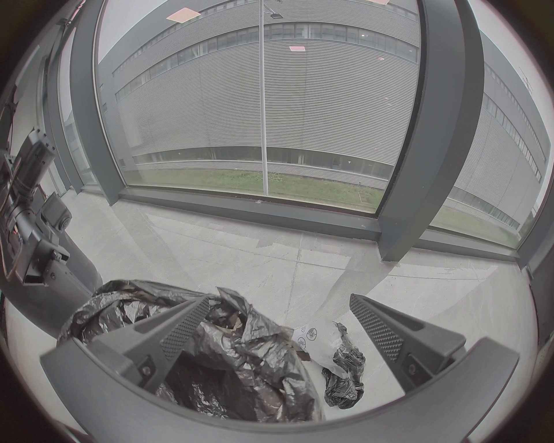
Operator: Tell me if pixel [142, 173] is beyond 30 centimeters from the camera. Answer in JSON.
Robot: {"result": true}
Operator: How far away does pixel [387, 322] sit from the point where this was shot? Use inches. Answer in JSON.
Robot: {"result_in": 2.1}
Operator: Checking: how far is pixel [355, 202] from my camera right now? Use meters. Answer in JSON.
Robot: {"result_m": 0.463}
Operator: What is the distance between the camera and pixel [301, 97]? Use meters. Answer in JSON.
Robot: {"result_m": 0.307}
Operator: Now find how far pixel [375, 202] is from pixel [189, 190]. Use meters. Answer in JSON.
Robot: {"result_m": 0.737}
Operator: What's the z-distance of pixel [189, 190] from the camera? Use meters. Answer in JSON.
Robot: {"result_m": 0.598}
